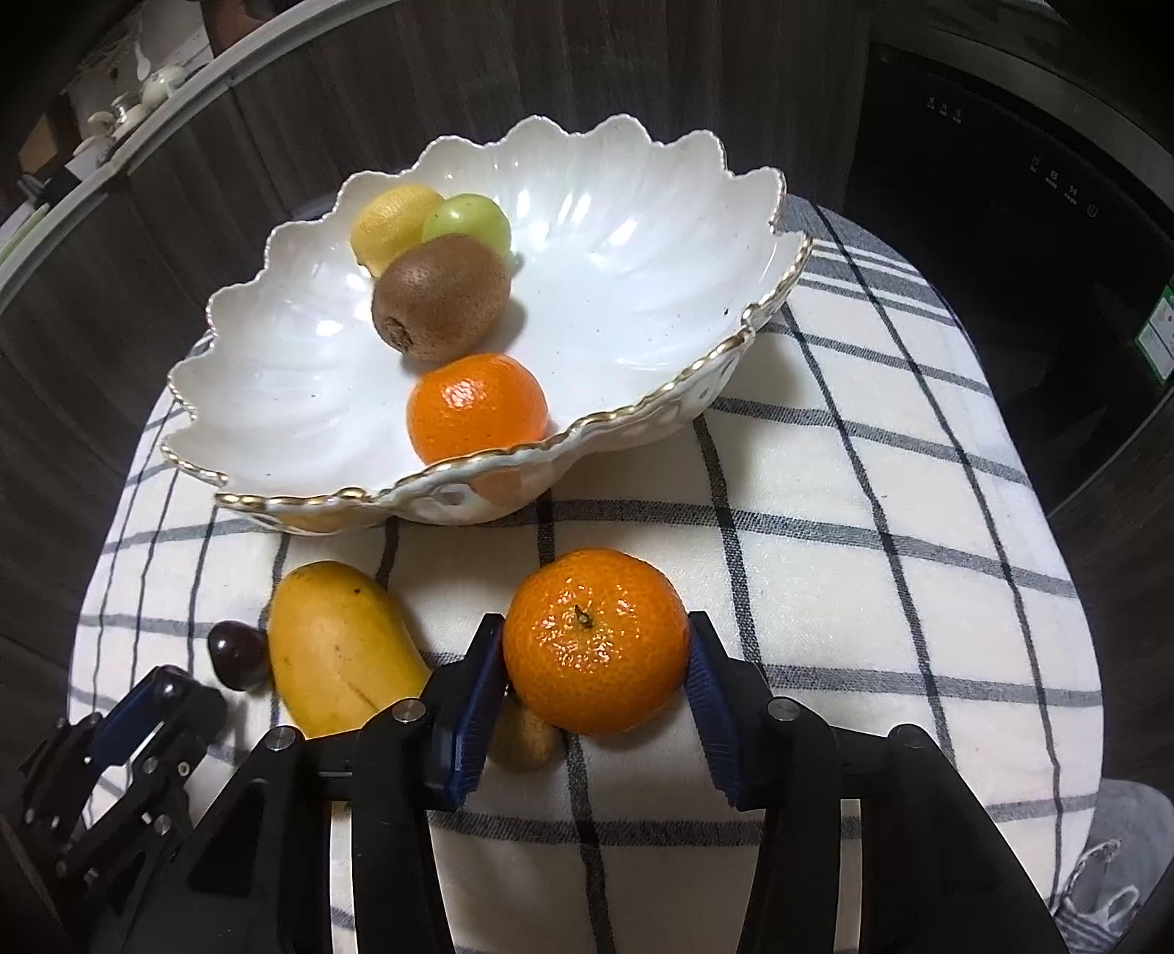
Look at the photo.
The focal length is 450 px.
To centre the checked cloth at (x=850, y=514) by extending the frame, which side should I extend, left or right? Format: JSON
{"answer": "right"}
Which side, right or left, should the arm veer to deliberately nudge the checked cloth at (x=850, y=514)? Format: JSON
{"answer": "right"}
